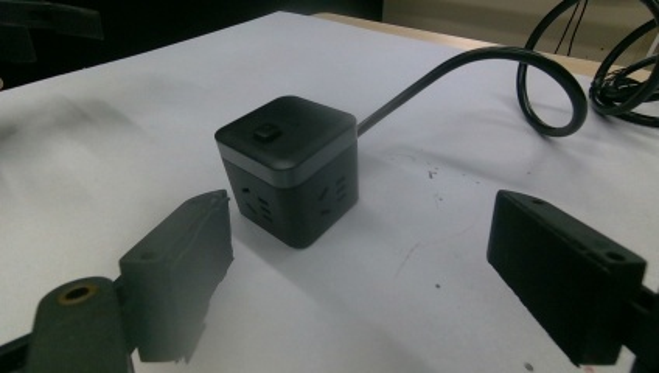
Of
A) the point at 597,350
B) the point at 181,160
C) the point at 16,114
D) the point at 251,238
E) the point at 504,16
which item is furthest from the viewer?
the point at 504,16

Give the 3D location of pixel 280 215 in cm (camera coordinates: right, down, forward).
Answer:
(-2.5, 1.5, 17.2)

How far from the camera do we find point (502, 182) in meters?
0.22

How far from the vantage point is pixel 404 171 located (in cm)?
23.2

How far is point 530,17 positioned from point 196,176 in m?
1.42

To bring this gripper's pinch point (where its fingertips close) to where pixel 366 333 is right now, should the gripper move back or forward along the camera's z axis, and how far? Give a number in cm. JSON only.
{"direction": "forward", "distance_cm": 3.5}

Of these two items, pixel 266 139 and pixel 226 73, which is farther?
pixel 226 73

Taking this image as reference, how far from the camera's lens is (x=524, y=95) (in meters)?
0.27

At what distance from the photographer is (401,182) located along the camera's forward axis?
223 mm

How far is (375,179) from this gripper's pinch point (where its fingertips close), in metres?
0.12

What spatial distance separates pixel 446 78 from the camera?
1.123 feet

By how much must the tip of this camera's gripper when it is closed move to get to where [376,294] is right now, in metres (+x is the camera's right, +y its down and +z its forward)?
(0.014, 0.046, 0.050)

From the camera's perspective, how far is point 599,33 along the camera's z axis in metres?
1.12

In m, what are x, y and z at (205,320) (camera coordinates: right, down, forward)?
(-0.058, 0.064, 0.159)

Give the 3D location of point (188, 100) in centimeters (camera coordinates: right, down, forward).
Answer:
(-14.4, -8.8, 34.6)

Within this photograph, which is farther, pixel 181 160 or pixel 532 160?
pixel 181 160

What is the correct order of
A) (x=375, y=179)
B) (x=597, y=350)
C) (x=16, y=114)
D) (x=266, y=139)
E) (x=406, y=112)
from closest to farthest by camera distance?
(x=597, y=350), (x=266, y=139), (x=375, y=179), (x=406, y=112), (x=16, y=114)

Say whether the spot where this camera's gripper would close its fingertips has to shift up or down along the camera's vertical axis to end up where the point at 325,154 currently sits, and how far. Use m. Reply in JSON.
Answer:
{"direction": "up", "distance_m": 0.022}

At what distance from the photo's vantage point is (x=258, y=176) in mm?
165

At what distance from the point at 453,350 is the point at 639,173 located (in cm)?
17.9

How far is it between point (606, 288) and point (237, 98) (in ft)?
1.09

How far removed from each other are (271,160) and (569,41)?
143.3cm

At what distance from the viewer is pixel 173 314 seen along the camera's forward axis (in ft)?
0.22

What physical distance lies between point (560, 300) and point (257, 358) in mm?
118

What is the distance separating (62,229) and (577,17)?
4.913 feet

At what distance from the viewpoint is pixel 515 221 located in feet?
0.28

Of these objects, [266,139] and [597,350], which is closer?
[597,350]
